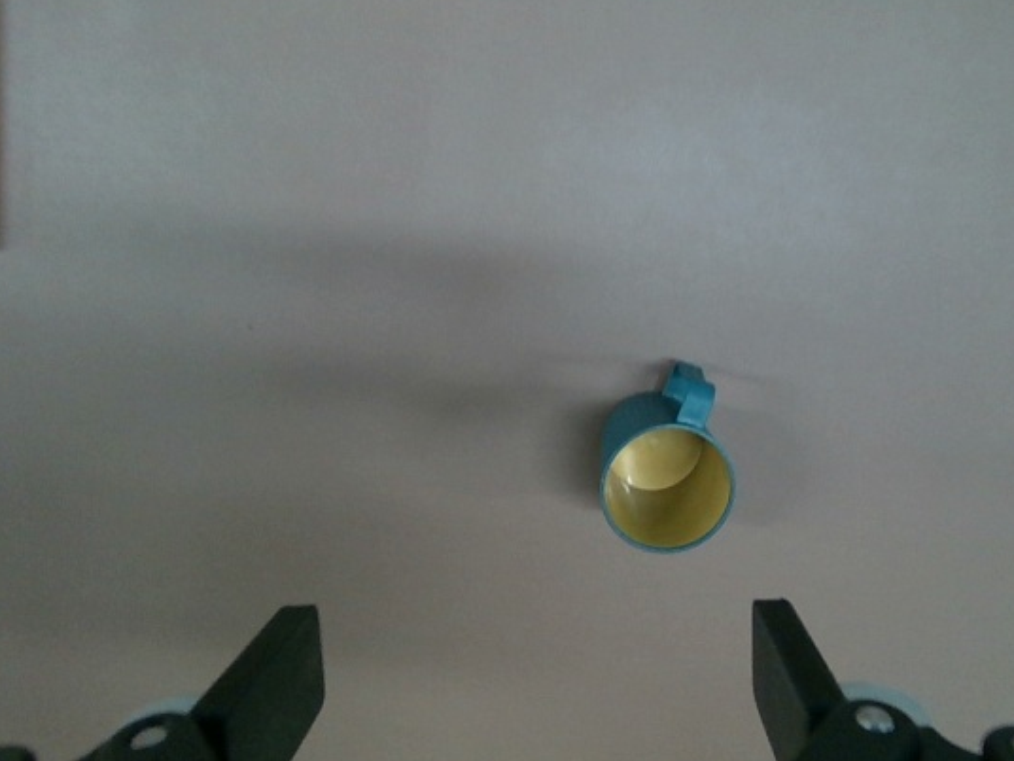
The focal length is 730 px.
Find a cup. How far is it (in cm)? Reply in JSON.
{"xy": [666, 474], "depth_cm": 53.5}
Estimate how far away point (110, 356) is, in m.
0.525
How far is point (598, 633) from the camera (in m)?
0.566
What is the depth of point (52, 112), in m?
0.492
